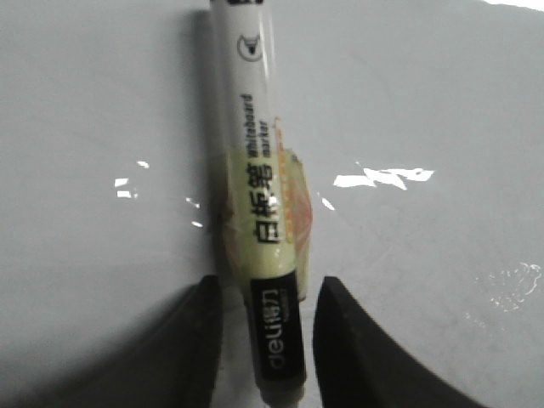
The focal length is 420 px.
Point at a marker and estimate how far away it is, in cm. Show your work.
Pixel: (259, 223)
Opposite edges: (228, 203), (291, 198)
Apparent size = √((291 - 228)² + (203 - 198)²) = 63 px
Physical size ≈ 1.7 cm
Depth = focal length · physical size / apparent size = 420 · 1.7 / 63 = 11.3 cm
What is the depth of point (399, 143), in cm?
15.7
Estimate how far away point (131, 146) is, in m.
0.119
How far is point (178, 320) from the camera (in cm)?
8.6
